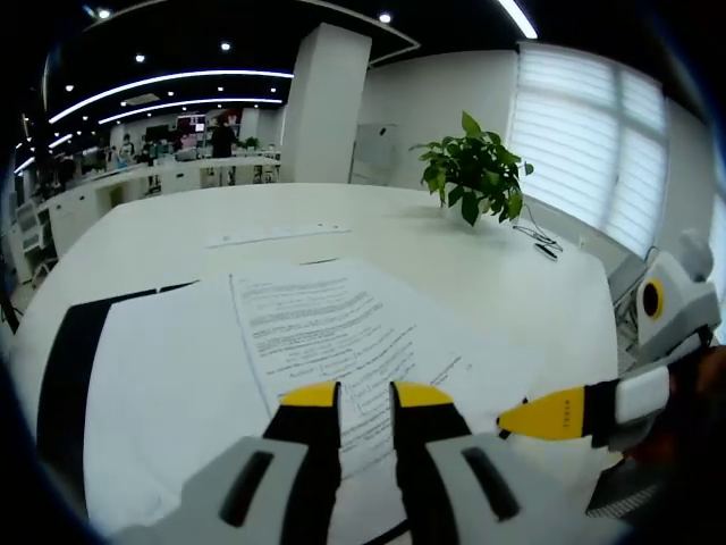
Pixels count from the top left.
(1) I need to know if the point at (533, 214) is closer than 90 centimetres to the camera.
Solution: no
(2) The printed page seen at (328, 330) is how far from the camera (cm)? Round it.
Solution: It's roughly 22 centimetres from the lens.
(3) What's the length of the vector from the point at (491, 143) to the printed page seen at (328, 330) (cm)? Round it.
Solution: Just about 79 centimetres.
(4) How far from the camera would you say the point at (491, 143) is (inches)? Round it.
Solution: About 25 inches from the camera.
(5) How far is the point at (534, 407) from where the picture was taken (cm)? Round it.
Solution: The point at (534, 407) sits about 8 centimetres away.
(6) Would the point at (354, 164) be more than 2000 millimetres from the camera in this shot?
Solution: yes
